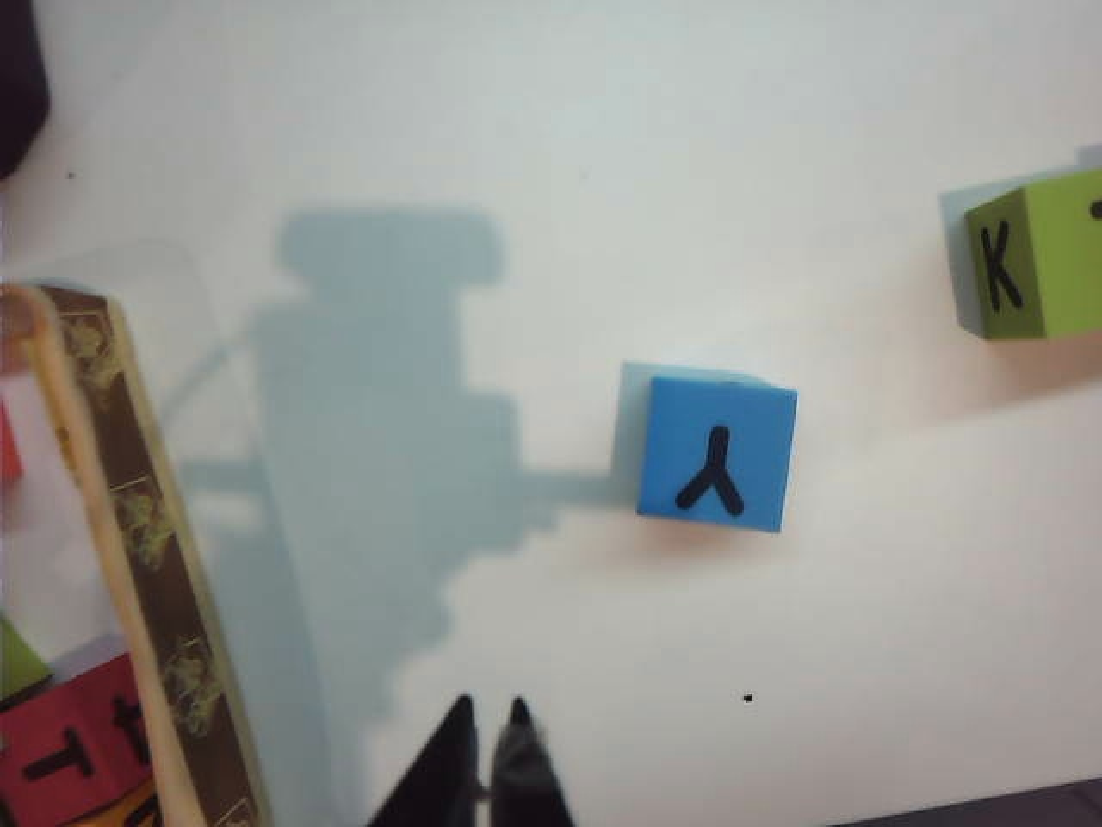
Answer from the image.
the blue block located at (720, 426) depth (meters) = 0.270
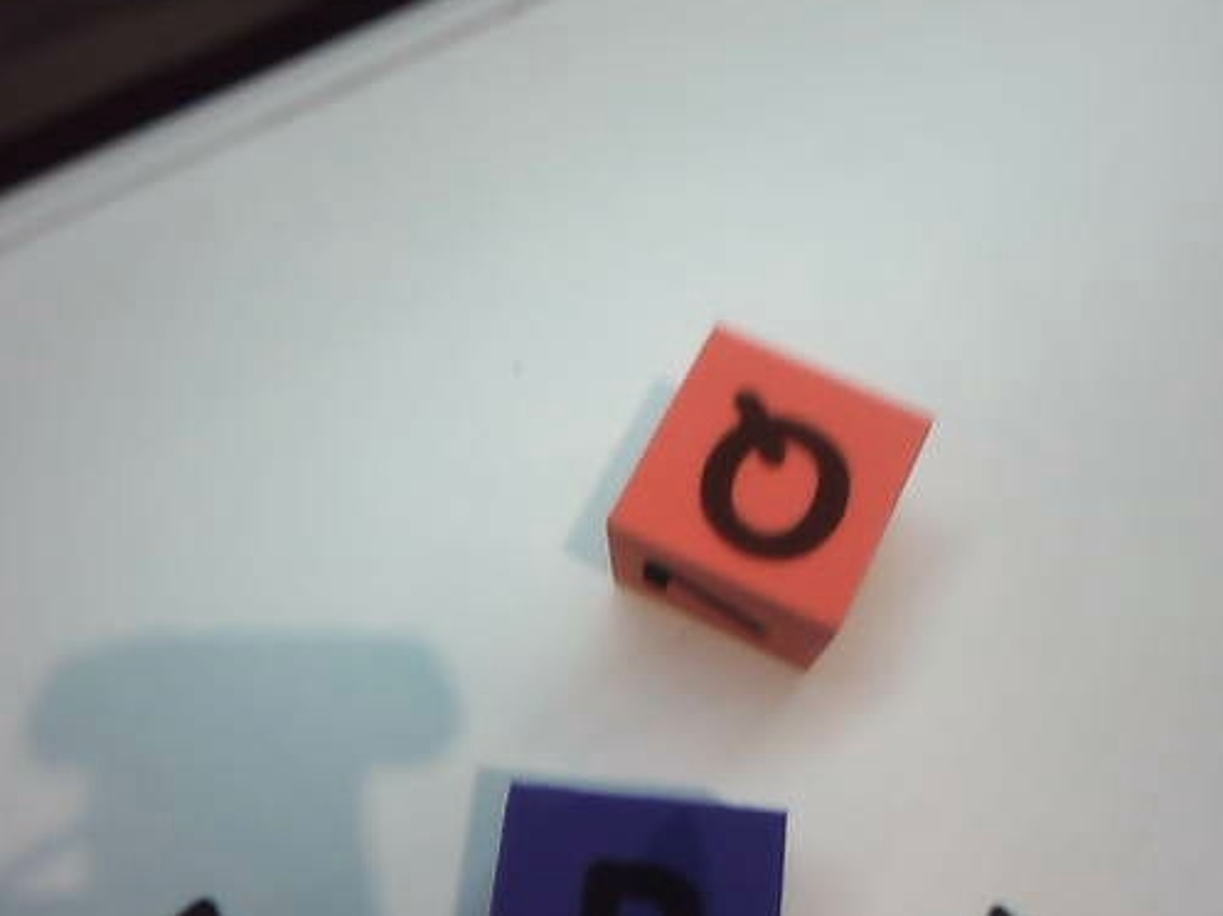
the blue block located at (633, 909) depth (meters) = 0.195
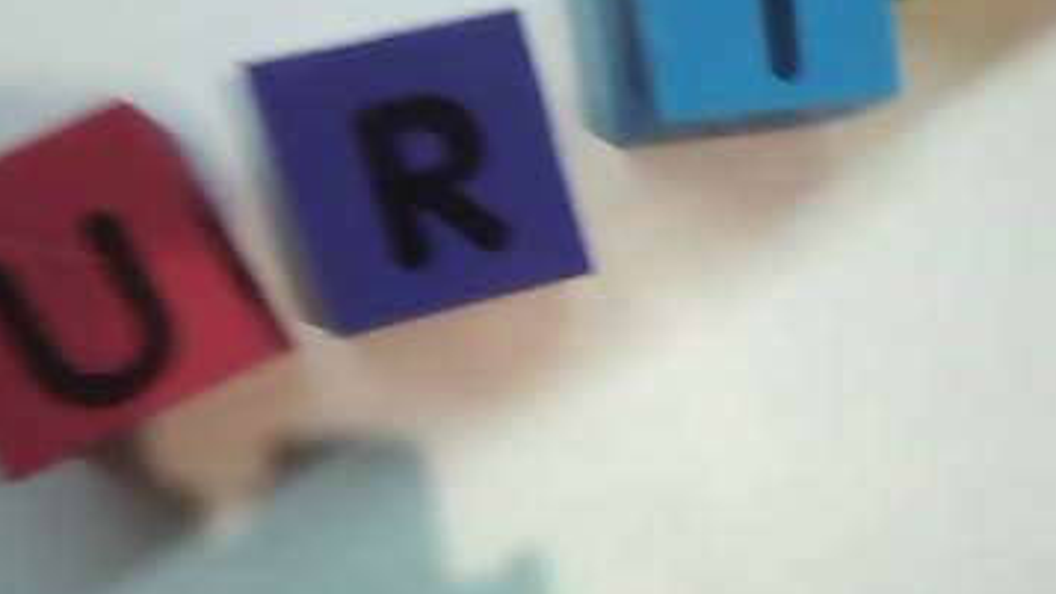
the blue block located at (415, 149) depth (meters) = 0.243
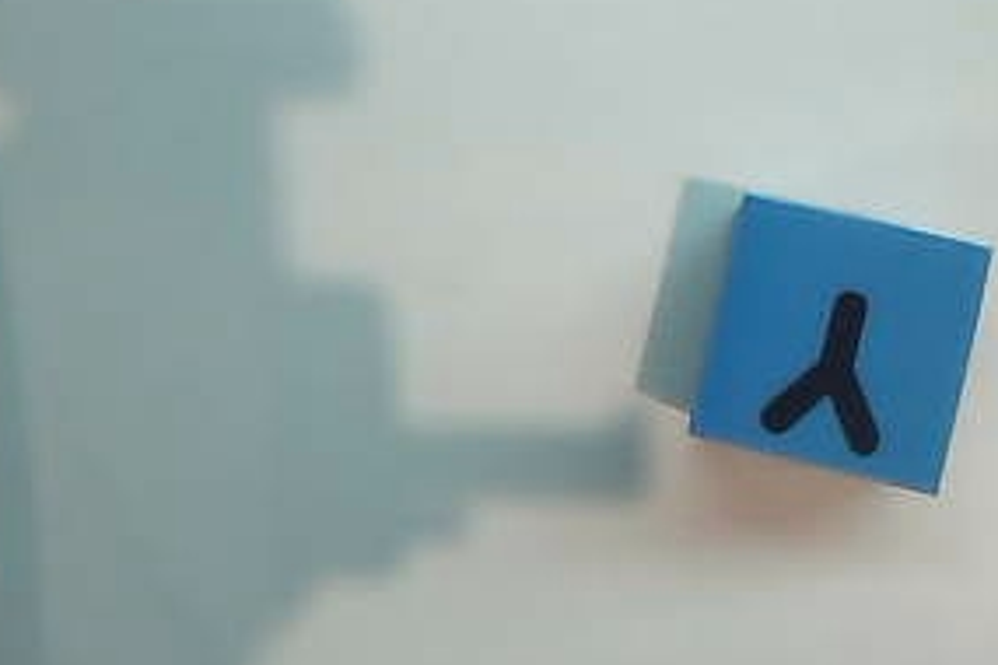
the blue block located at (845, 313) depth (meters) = 0.314
